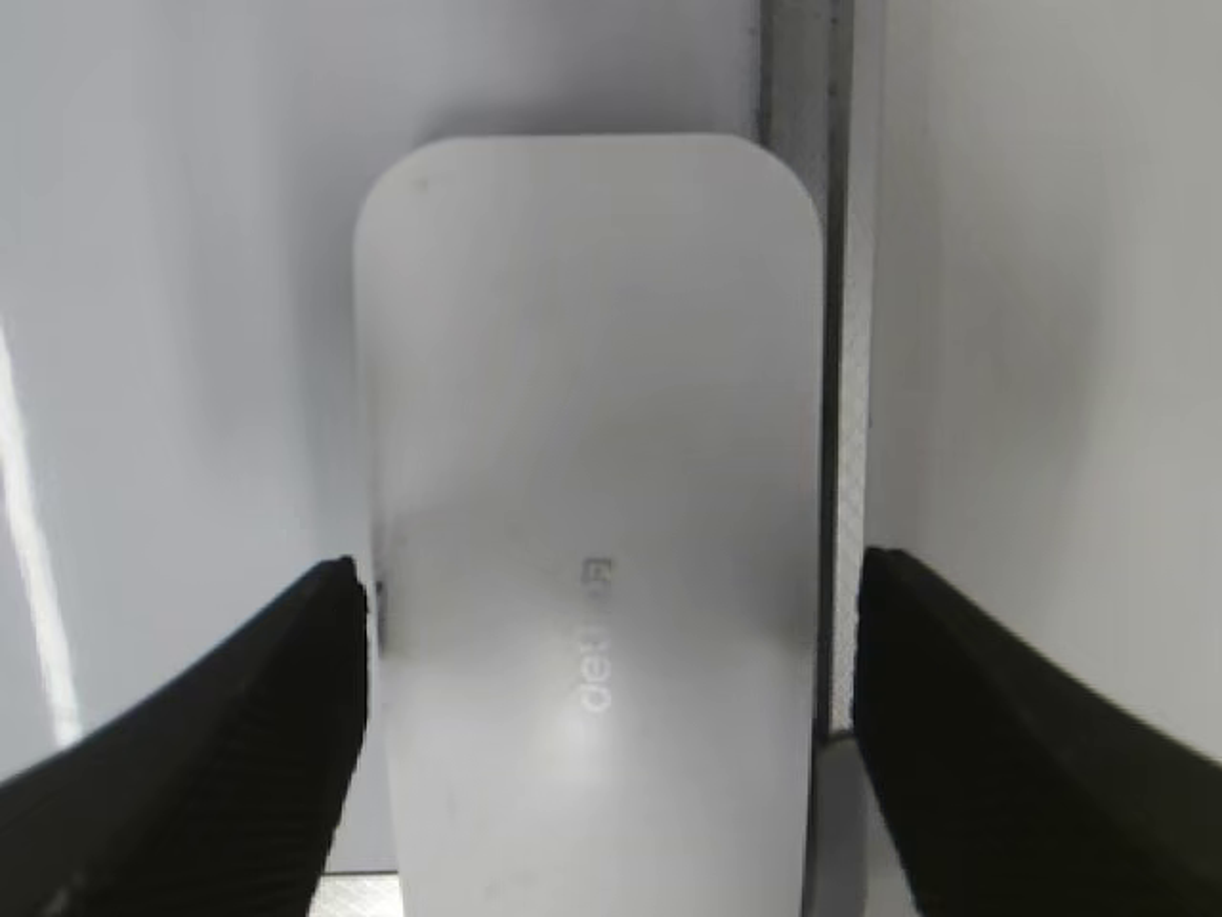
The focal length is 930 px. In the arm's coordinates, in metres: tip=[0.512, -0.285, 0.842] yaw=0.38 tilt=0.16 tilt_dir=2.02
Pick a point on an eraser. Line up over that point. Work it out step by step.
Eraser: at (594, 518)
Where the gripper would land: (605, 576)
Offset right in the image ≈ -0.001 m
Offset up in the image ≈ 0.008 m
Image right, in the arm's axes = (cos(yaw), sin(yaw)) = (cos(0.38), sin(0.38)) = (0.929, 0.371)
Image up, in the arm's axes = (-sin(yaw), cos(yaw)) = (-0.371, 0.929)
Move = offset right × image right + offset up × image up = -0.001 × (0.929, 0.371) + 0.008 × (-0.371, 0.929) = (-0.004, 0.007) m
Goal = tip + move = (0.512, -0.285) + (-0.004, 0.007) = (0.508, -0.278) m
Distance to move = √((-0.004)² + 0.007²) = 0.008 m
Lined up to begin with (within 0.02 m)? 0.008 < 0.02, so yes
